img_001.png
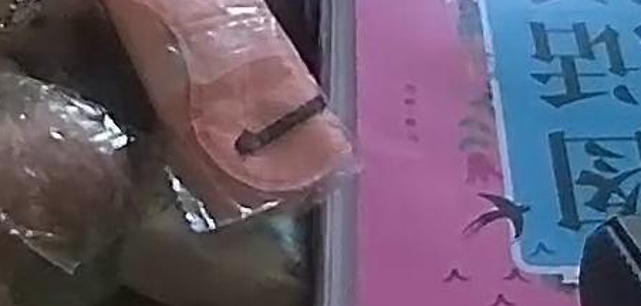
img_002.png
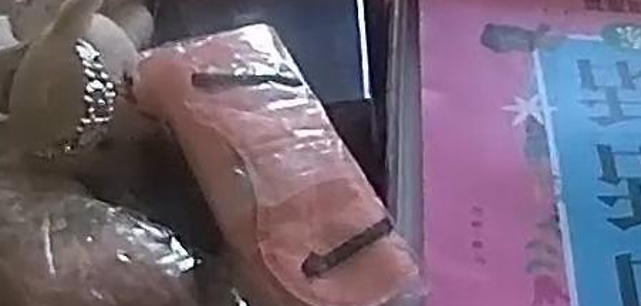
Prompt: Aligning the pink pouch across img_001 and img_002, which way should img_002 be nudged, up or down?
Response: up

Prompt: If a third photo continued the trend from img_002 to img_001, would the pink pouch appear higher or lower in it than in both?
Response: higher

